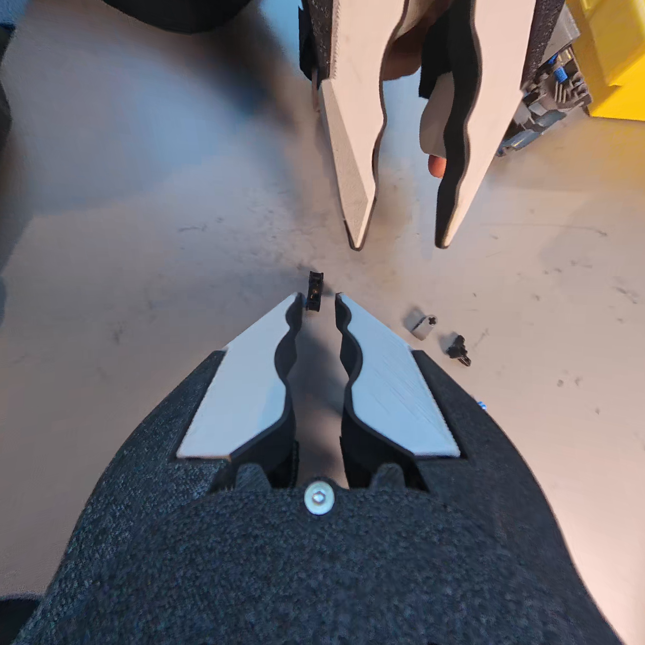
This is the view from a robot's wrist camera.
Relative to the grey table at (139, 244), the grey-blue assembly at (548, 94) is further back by 4.2 centimetres.
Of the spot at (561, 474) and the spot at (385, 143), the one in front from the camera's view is the spot at (561, 474).
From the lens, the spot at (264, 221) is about 16.5 centimetres away.
